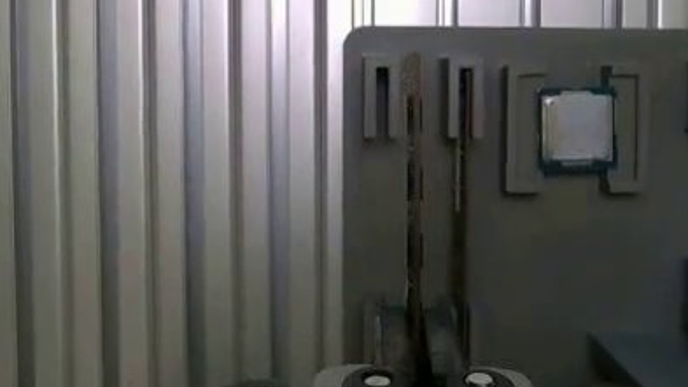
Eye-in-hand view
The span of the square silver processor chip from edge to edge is 0.032 metres.
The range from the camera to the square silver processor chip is 0.305 metres.
